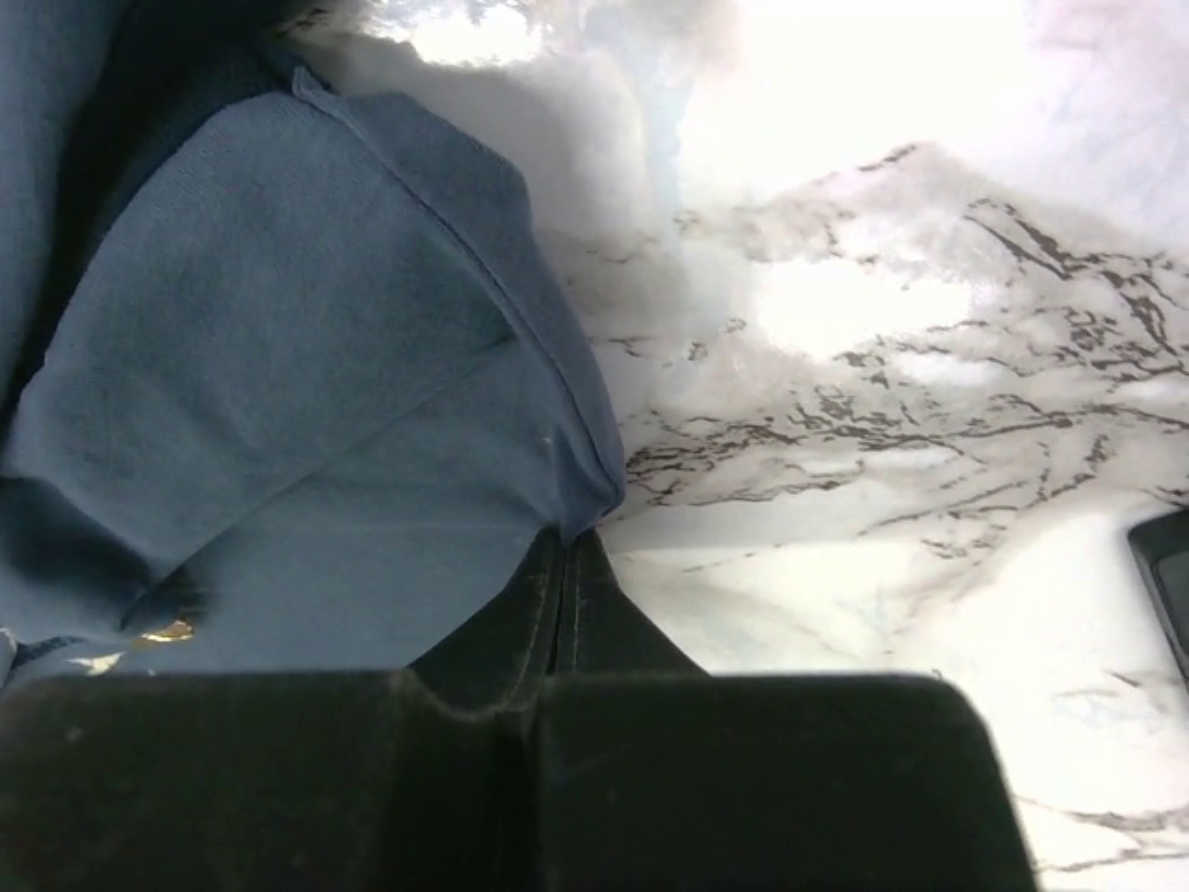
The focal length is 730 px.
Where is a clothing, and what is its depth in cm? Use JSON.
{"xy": [316, 394], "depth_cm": 12.8}
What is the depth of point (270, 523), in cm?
14.9
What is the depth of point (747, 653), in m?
0.165
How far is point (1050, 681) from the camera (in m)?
0.160
